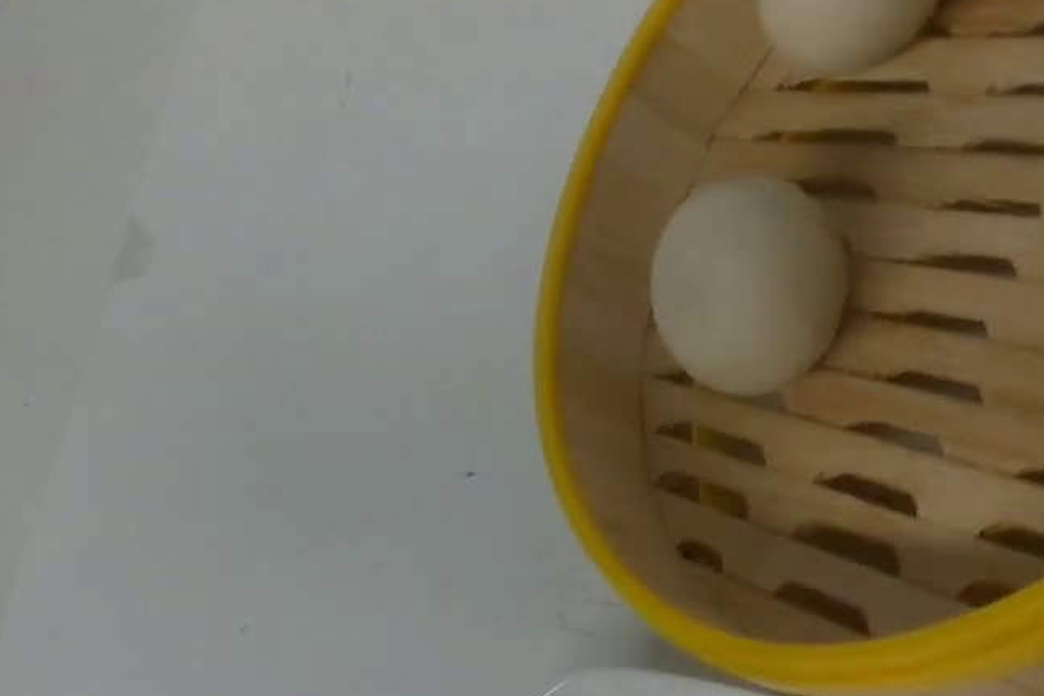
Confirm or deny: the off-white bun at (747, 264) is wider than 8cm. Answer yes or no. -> no
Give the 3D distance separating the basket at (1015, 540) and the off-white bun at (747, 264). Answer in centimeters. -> Around 9.2cm.
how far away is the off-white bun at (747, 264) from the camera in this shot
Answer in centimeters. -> 35.1cm, roughly.
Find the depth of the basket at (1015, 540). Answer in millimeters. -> Close to 312mm.
